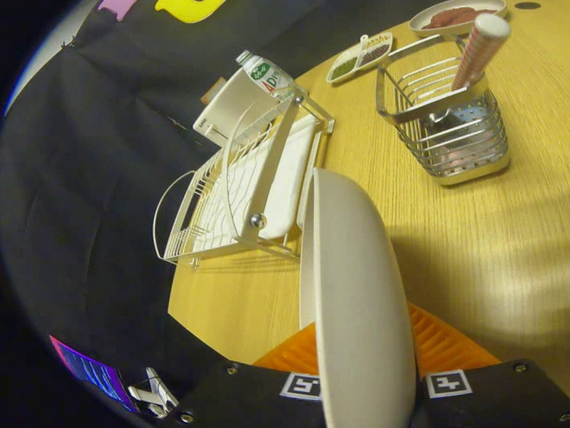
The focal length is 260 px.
Q: Along the viewing direction, how far away is the spot at pixel (540, 47)?
A: 13.7 cm
Q: How far apart are the striped handle at pixel (478, 50) and the bottle at pixel (264, 74) in real space, point to point?
A: 51.1 cm
Q: Could you work out the distance between the brown-filled dish at pixel (456, 16) and the dish rack at pixel (244, 186)?
A: 55.1 cm
Q: Let me know the depth of the bottle at pixel (264, 74).
A: 48.1 cm
Q: Please estimate how far the white plate at pixel (356, 306) lies from the small two-part tray at pixel (360, 56).
A: 55.0 cm
Q: Taking the white plate at pixel (356, 306) as the reference, how far behind it is the brown-filled dish at pixel (456, 16) in depth?
A: 19.1 cm
